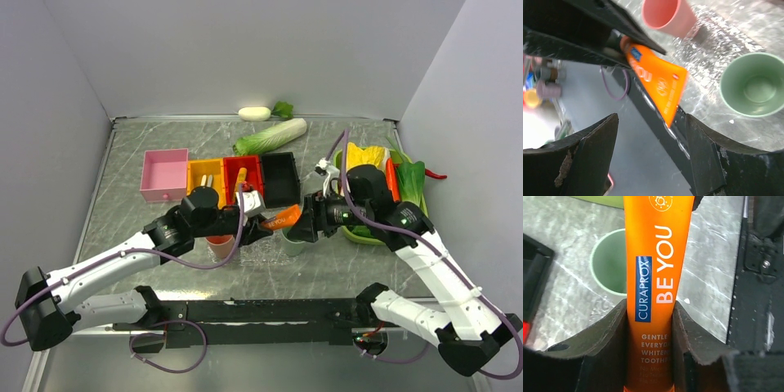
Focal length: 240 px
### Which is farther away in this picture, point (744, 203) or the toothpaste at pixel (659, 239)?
point (744, 203)

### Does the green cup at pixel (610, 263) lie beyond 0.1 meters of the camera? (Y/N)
Y.

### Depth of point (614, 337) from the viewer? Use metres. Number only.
0.094

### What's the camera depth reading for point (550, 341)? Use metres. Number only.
0.367

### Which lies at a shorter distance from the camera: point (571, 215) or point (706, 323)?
point (706, 323)

